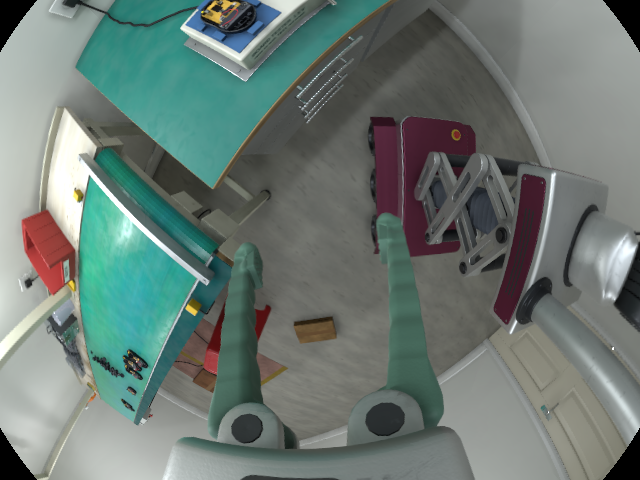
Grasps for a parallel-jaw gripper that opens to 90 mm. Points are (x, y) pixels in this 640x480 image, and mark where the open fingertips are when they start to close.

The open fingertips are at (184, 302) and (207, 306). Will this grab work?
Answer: Yes

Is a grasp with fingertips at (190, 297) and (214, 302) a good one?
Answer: No

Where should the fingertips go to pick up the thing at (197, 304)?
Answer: [[182, 302], [209, 305]]

